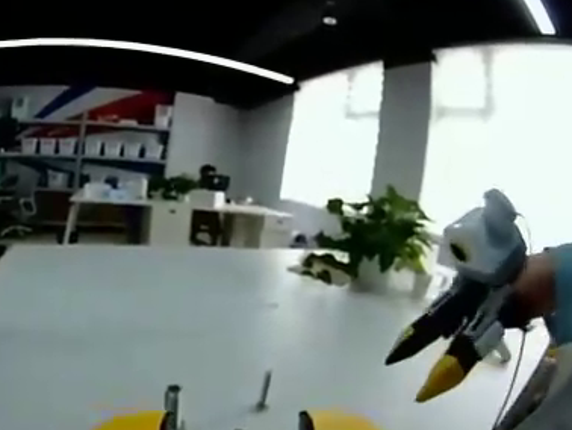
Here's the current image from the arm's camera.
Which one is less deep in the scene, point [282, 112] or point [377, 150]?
Point [377, 150], by the look of it.
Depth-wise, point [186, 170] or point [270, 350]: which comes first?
It's point [270, 350].
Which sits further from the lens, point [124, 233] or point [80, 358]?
Point [124, 233] is further away.
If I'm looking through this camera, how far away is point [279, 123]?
The depth is 508 cm.
